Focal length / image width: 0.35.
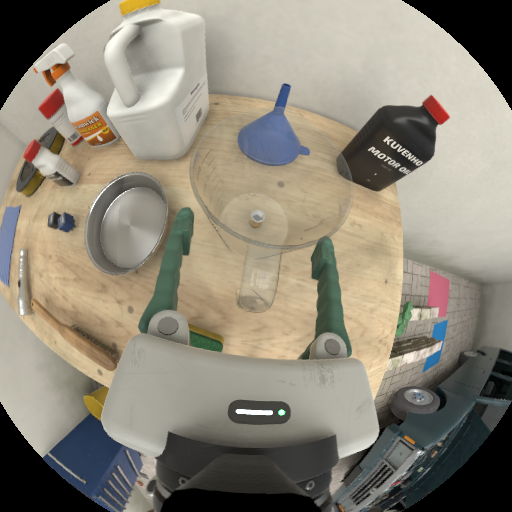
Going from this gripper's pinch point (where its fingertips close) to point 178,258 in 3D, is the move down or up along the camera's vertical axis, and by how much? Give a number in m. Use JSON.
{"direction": "down", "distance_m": 0.023}

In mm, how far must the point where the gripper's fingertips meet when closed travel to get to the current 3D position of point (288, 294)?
113

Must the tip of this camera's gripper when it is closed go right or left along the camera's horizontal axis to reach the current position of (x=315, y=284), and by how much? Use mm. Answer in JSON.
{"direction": "right", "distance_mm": 88}

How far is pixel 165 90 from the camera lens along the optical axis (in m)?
0.12

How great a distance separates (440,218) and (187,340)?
3.532ft

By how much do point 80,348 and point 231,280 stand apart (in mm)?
285

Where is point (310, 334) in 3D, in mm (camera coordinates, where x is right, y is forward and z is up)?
(82, 241, -118)

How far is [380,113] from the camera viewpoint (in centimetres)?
14.3

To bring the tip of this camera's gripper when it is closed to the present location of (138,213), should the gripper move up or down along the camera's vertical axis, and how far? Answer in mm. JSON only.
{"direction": "up", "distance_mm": 42}

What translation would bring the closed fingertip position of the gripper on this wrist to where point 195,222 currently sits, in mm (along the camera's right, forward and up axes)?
(-86, 65, 26)

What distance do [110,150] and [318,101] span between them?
1.516 feet

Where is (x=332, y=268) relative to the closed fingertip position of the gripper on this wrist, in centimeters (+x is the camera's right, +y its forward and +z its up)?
(6.2, -4.1, -3.2)

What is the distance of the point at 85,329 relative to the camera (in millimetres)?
191

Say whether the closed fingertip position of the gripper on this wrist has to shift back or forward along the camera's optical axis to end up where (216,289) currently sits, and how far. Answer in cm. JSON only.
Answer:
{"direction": "forward", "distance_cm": 5.7}

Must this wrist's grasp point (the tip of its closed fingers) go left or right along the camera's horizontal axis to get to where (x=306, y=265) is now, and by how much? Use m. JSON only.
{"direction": "right", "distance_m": 0.074}

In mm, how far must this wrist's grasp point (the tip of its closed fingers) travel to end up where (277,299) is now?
110

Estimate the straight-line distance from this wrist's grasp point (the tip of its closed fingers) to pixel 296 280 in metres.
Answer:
0.11

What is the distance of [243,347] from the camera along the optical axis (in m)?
0.23

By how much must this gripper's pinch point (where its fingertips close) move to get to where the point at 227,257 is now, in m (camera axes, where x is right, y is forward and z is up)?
(-0.039, 0.065, -0.024)

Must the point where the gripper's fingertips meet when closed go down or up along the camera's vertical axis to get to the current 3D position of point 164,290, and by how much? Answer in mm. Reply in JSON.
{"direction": "down", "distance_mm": 40}
